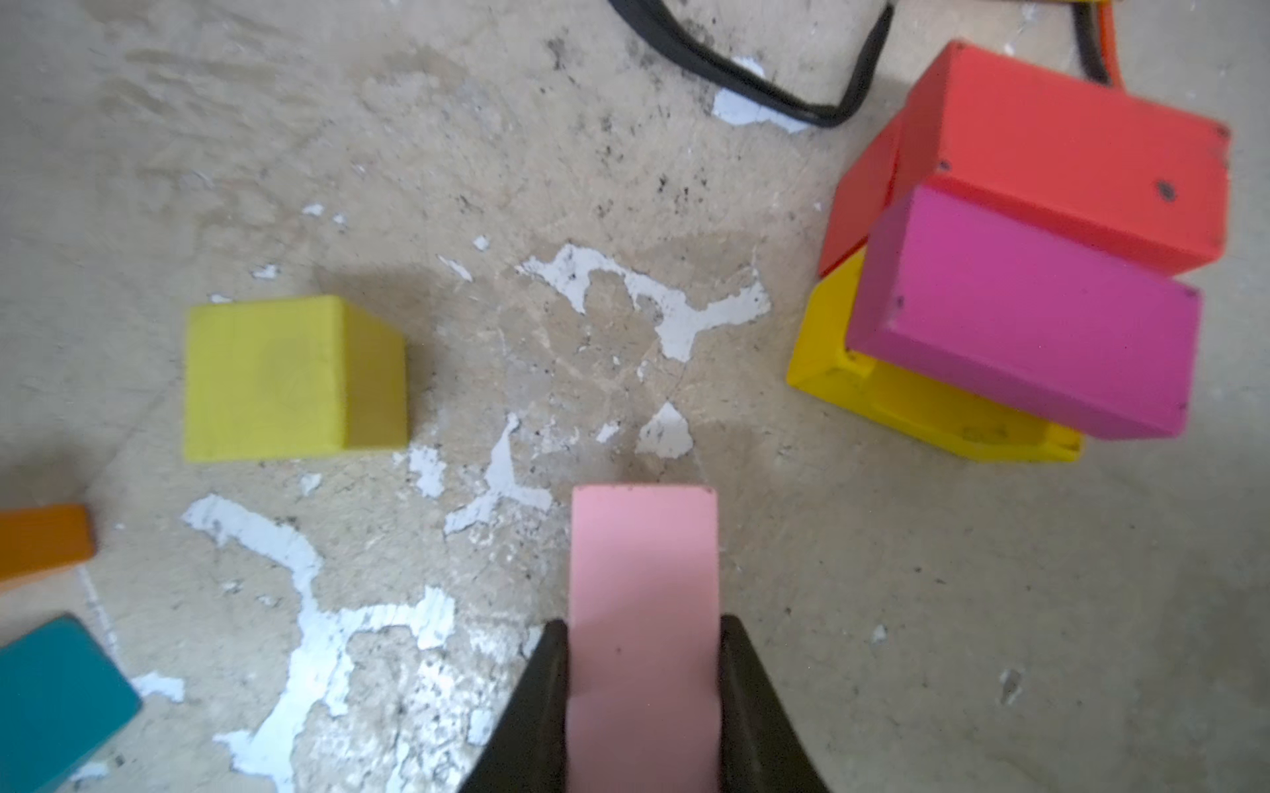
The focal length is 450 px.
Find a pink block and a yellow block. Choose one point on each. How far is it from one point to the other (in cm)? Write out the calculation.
Pink block: pixel (994, 306), depth ≈ 8.2 cm
Yellow block: pixel (293, 367), depth ≈ 8.8 cm
Offset in the image plane ≈ 13.4 cm
Depth offset = 8.8 - 8.2 = 0.6 cm
Total distance = √(offset in the image plane² + depth offset²) = √(13.4² + 0.6²) = 13.4 cm
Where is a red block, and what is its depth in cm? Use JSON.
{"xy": [862, 196], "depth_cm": 11.2}
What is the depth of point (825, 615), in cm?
11.9
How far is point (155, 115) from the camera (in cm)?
12.2
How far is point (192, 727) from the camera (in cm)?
10.7
